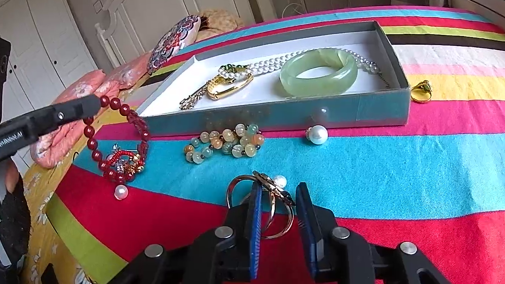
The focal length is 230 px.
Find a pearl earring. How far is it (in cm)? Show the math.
Location: (318, 135)
Endpoints: (306, 135), (328, 135)
Apparent size = 328 − 306 = 22 px
Real size ≈ 1.6 cm
Depth = focal length × real size / apparent size = 230 × 1.6 / 22 = 16.7 cm
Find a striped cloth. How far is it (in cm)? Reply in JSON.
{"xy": [451, 164], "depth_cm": 11.1}
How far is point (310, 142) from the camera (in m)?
0.168
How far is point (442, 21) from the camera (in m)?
0.286
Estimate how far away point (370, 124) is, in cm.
15.6
